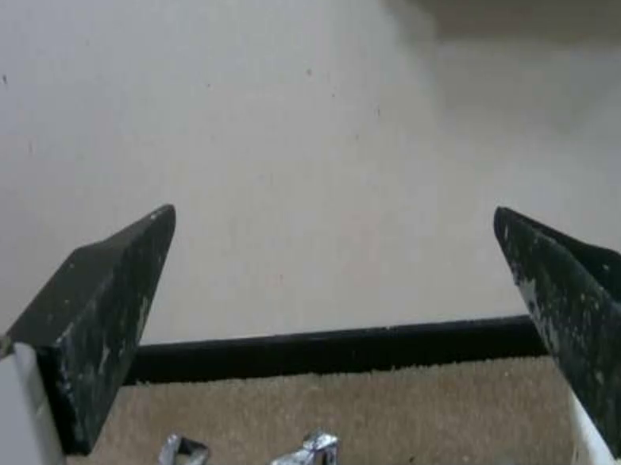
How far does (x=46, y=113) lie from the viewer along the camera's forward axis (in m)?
0.432

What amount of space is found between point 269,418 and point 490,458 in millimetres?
282

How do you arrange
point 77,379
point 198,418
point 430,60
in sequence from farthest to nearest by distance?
point 198,418 → point 430,60 → point 77,379

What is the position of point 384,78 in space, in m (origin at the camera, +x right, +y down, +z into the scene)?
(0.081, -0.126, 0.424)

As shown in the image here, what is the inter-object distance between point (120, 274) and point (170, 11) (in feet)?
1.194

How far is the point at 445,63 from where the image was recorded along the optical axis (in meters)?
0.420

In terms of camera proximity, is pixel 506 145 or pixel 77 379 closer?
pixel 77 379

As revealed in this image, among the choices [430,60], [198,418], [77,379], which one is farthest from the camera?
[198,418]

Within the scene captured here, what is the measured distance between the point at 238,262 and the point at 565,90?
1.368 feet

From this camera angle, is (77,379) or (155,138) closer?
(77,379)

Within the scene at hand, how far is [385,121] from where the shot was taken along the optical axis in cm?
44.5

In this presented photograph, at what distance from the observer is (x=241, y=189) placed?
1.554 ft

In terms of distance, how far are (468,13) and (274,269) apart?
322 mm

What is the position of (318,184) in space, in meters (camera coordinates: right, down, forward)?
(0.009, -0.044, 0.474)

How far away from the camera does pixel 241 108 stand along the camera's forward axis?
0.433 meters

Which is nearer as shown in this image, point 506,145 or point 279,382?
point 506,145

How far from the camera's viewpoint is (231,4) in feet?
1.279

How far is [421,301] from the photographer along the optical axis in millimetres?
551

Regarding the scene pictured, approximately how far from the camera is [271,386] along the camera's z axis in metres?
0.570

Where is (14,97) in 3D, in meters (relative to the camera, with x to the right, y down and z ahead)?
(-0.335, -0.115, 0.425)

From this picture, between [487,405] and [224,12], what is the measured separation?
1.630 ft

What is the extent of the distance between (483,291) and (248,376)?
349 millimetres

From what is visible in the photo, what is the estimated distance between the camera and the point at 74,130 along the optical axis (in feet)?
1.448
